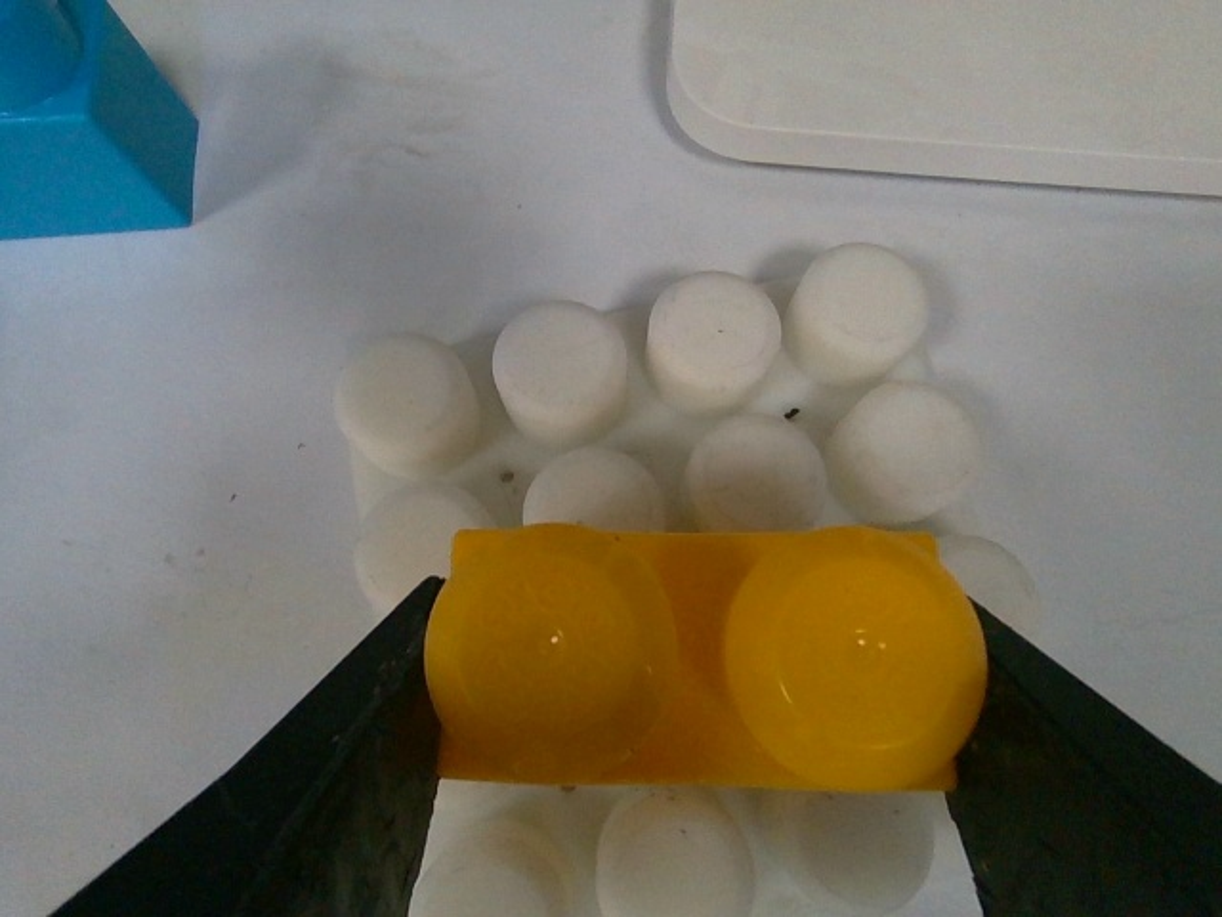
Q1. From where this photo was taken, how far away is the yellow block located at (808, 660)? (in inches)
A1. 2.9 inches

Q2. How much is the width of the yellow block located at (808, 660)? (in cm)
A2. 2.8 centimetres

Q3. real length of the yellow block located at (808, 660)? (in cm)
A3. 5.7 centimetres

